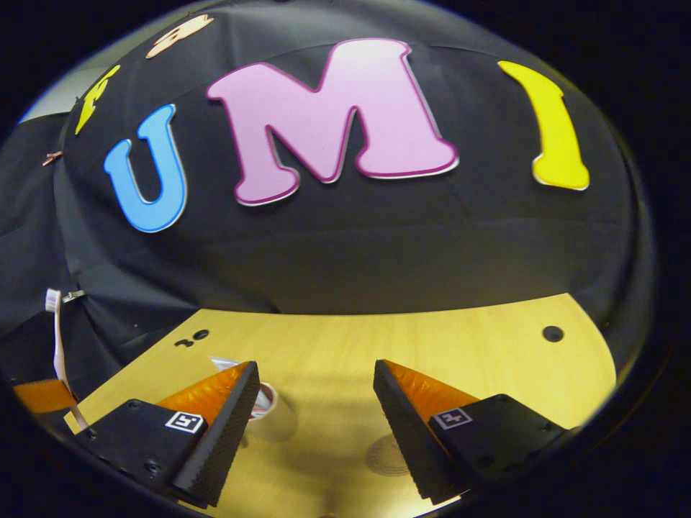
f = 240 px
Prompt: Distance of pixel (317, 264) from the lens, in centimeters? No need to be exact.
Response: 45 cm.

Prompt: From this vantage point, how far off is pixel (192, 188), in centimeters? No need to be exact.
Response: 36 cm.

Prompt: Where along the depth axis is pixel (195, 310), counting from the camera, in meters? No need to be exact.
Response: 0.63 m.

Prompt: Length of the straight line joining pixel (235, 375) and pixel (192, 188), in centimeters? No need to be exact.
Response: 41 cm.

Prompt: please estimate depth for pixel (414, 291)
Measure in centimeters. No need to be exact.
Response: 46 cm.

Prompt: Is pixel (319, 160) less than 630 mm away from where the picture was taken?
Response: Yep.

